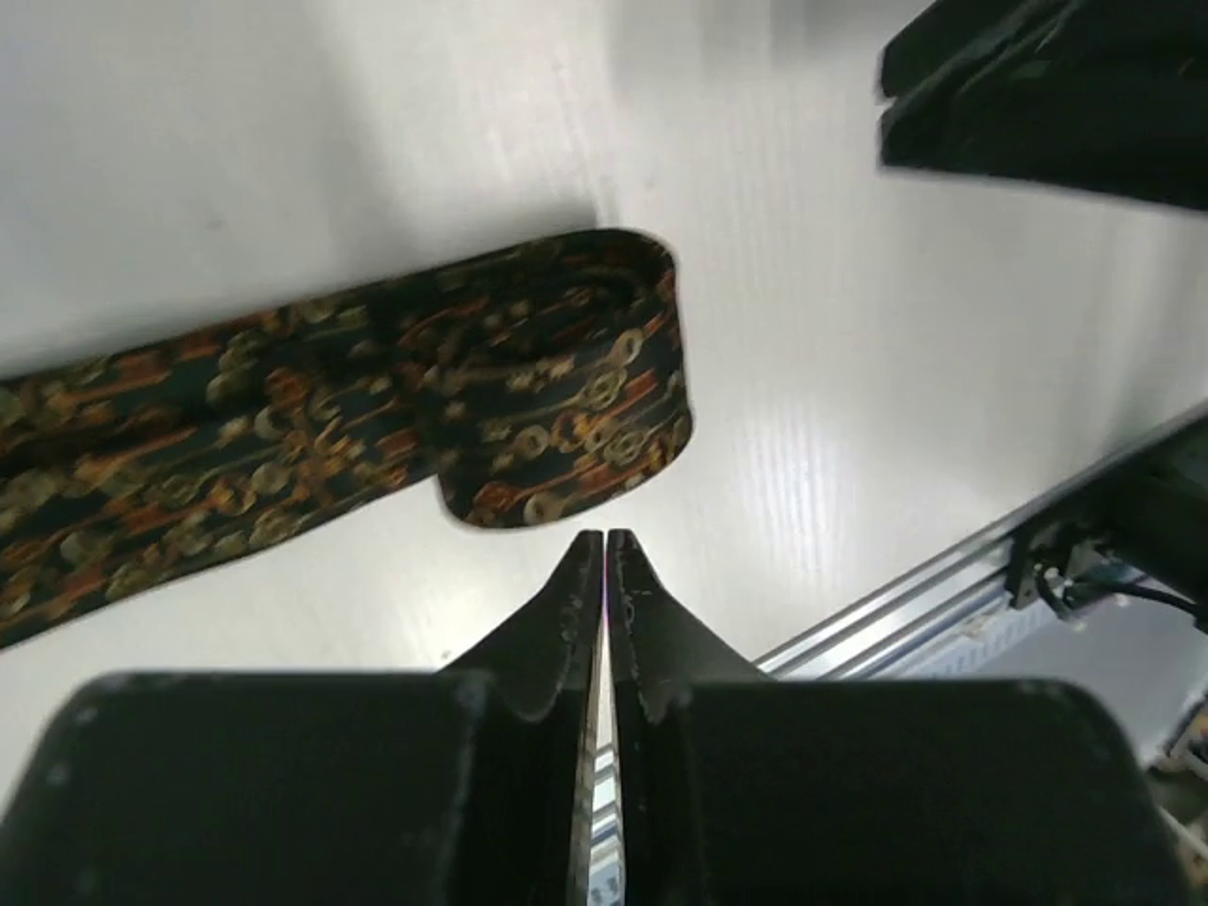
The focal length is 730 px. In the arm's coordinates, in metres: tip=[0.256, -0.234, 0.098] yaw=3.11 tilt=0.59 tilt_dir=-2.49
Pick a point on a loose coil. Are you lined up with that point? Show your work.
Loose coil: pixel (552, 401)
Where the gripper would land: (531, 466)
Error right in the picture ≈ 0.005 m
Error up in the picture ≈ 0.016 m
Picture right, in the arm's axes = (cos(yaw), sin(yaw)) = (cos(3.11), sin(3.11)) = (-1.000, 0.032)
Picture up, in the arm's axes = (-sin(yaw), cos(yaw)) = (-0.032, -1.000)
Move = error right × picture right + error up × picture up = 0.005 × (-1.000, 0.032) + 0.016 × (-0.032, -1.000) = (-0.006, -0.016) m
New position = tip + move = (0.256, -0.234) + (-0.006, -0.016) = (0.250, -0.250) m
Distance to move = √((-0.006)² + (-0.016)²) = 0.017 m
Lined up (within 0.02 m)? 0.017 < 0.02, so yes
